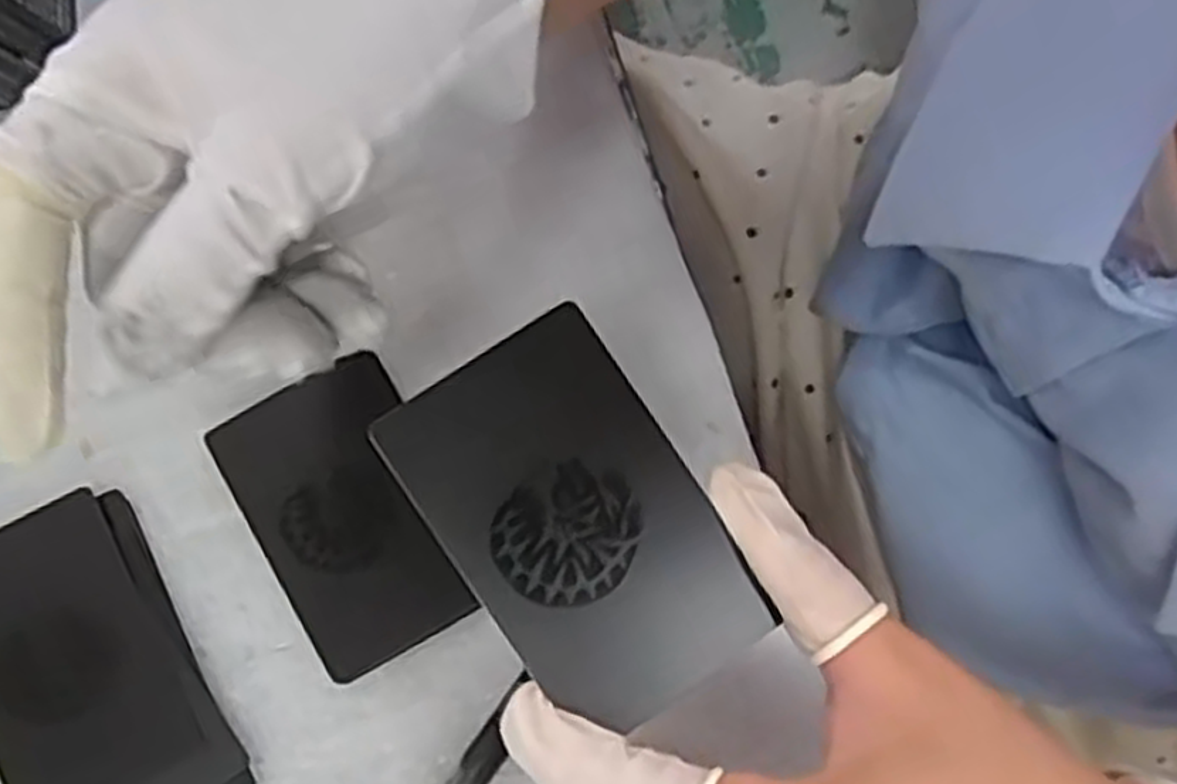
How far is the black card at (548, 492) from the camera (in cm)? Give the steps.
Edge pixels: (466, 364), (689, 691)
Real size ≈ 8.6 cm
Size in the image = sqrt((689 - 466)^2 + (691 - 364)^2) = 396 px
Focal length ≈ 1050 px
Distance = focal length * real size / size in the image = 1050 * 8.6 / 396 = 22.8 cm
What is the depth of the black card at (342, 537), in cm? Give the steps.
Edge pixels: (285, 387), (421, 643)
Real size ≈ 8.4 cm
Size in the image = sqrt((421 - 285)^2 + (643 - 387)^2) = 290 px
Distance = focal length * real size / size in the image = 1050 * 8.4 / 290 = 30.4 cm
